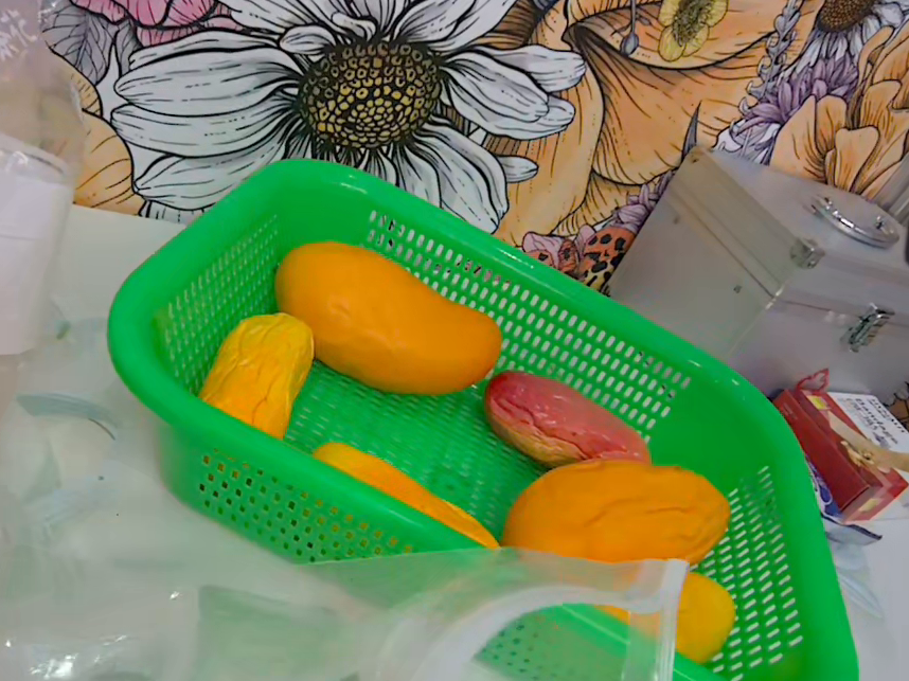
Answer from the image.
Q1. Would nudging the camera leftward bring the green basket at x=713, y=415 closer to the middle of the view?
A1. No.

Q2. Sliding the green basket at x=713, y=415 straight sideways out of the frame, which way is the longer trip, left or right?
A2. Left.

